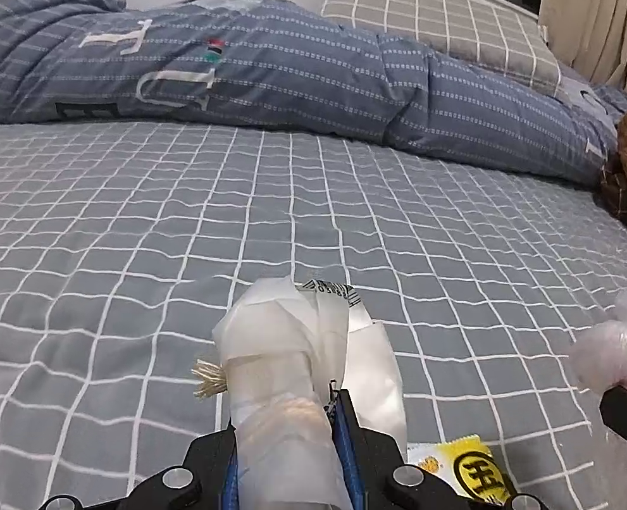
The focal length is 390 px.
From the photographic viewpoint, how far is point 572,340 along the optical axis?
1.092ft

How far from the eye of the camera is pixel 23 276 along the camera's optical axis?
28.2 cm

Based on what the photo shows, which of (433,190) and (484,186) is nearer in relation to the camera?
(433,190)

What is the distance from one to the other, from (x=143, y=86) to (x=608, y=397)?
0.777m

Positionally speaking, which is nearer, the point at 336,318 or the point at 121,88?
the point at 336,318

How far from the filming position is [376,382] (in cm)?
13.1

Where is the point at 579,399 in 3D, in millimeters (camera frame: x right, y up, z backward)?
(239, -116, -268)

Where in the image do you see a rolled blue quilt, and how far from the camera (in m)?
(230, 68), 0.628 m

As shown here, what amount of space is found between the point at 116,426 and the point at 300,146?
0.556 metres

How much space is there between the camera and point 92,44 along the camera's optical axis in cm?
60.8

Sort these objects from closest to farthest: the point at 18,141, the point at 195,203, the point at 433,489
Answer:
the point at 433,489 → the point at 195,203 → the point at 18,141

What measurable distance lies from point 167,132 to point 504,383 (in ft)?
2.131

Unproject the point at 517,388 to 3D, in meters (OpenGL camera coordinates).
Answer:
(0.166, -0.101, -0.269)

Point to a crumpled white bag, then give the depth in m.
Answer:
(294, 378), 0.099 m

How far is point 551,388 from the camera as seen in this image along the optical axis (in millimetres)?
274

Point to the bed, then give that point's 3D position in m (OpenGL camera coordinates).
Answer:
(40, 252), at (-0.268, 0.013, -0.318)

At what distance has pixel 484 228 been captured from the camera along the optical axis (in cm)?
52.0

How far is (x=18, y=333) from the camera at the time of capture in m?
0.231

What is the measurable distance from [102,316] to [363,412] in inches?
8.79

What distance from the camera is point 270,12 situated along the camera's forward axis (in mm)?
641
